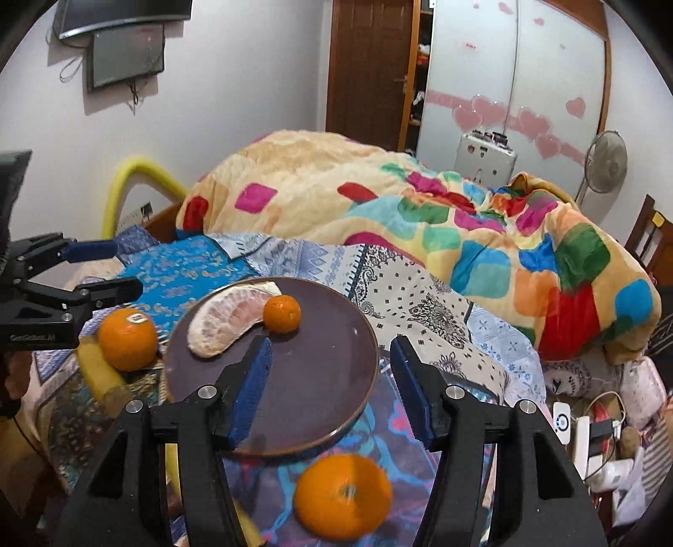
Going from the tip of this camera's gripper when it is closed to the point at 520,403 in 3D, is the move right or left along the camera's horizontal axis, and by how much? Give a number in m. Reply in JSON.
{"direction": "right", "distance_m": 0.061}

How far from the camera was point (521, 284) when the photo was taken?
388 millimetres

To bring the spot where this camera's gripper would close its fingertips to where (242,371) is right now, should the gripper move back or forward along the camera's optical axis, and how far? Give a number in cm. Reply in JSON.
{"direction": "back", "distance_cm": 4.5}

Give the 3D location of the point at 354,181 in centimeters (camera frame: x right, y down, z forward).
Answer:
(6.5, -24.2, 61.5)

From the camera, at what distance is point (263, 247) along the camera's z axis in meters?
0.47

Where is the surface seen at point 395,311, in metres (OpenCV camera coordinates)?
(0.090, 0.043, 0.343)

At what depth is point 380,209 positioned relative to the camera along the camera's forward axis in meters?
0.48

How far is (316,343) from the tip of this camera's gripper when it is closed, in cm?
11.8

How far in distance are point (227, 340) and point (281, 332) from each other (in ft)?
0.17

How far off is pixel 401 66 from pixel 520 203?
1.96 m

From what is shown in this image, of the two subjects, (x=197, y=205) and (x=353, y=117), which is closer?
(x=197, y=205)

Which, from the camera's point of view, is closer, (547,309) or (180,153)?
(547,309)

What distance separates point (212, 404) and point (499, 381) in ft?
0.92

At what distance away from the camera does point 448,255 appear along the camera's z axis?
1.429 ft

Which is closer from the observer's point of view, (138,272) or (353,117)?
(138,272)

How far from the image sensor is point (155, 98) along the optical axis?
32.97 inches

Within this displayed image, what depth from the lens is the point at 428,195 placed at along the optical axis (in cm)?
71.2

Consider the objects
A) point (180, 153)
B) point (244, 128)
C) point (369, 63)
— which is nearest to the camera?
point (180, 153)

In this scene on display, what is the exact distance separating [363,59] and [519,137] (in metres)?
1.59

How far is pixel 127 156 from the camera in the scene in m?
0.86

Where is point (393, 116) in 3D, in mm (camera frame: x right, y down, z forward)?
(615, -1536, 2060)

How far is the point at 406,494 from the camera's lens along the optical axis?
139 millimetres

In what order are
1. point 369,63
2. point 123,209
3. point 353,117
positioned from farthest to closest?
point 353,117 > point 369,63 > point 123,209

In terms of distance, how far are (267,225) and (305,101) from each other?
7.349 ft

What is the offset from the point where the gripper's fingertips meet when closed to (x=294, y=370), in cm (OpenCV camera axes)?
(-3.2, 4.5, 9.2)

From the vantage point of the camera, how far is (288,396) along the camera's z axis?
200 millimetres

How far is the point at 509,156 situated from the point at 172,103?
6.187ft
